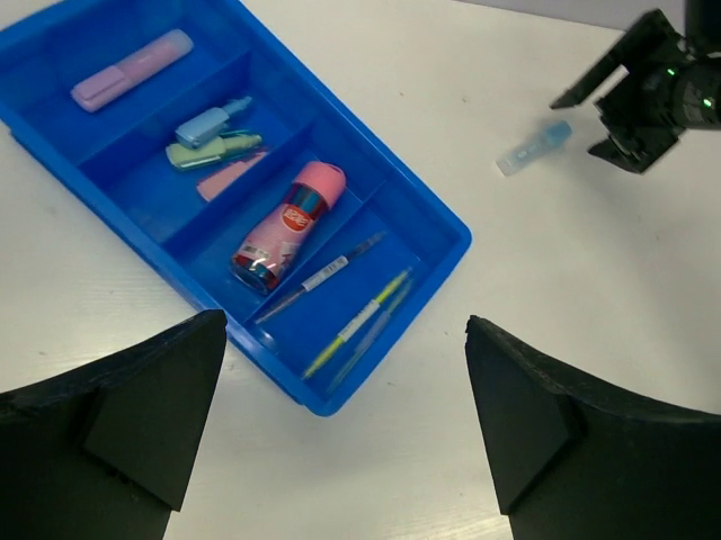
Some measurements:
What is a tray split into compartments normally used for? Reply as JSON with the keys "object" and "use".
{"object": "compartment tray", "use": "keeping small items sorted and organised"}

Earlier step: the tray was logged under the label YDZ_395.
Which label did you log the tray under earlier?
I logged the tray under the label YDZ_395.

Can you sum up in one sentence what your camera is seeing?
A blue divided tray holding pens, highlighters and a pink-capped container sits on a white table, with dark gripper fingers at the bottom edge and another dark gripper at the upper right near a small blue-capped item.

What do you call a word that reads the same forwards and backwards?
A palindrome

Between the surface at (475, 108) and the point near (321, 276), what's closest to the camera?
point near (321, 276)

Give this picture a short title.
Sorting stationery in a tray

